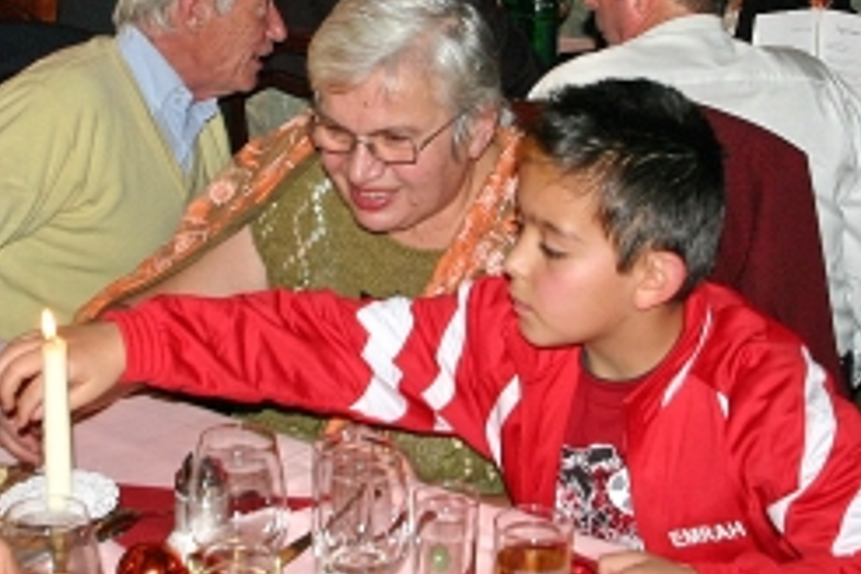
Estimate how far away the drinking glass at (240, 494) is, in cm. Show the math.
Endpoints: (229, 422), (256, 543)
Physical span ≈ 13.3 cm
Apparent span = √((256 - 229)² + (543 - 422)²) = 124 px
Focal length ≈ 1600 px
Depth = focal length · physical span / apparent span = 1600 · 13.3 / 124 = 171.6 cm
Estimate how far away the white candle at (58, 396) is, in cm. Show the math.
Endpoints: (53, 312), (59, 509)
Physical span ≈ 17.9 cm
Apparent span = √((59 - 53)² + (509 - 312)²) = 197 px
Depth = focal length · physical span / apparent span = 1600 · 17.9 / 197 = 145.4 cm
